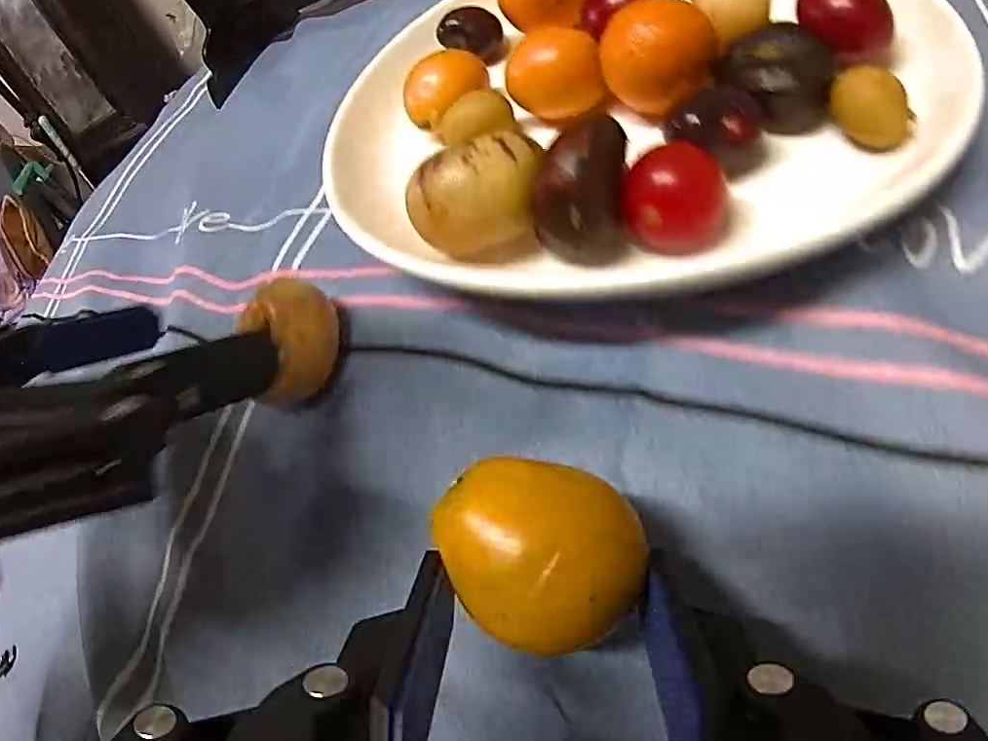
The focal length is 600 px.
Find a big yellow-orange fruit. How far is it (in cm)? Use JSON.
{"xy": [545, 551], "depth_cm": 10.1}
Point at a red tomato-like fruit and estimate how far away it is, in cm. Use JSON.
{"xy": [674, 191], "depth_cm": 14.5}
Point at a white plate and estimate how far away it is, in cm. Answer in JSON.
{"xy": [815, 191], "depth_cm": 15.8}
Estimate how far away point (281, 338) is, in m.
0.185
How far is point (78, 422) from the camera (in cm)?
9.0
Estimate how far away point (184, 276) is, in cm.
27.1
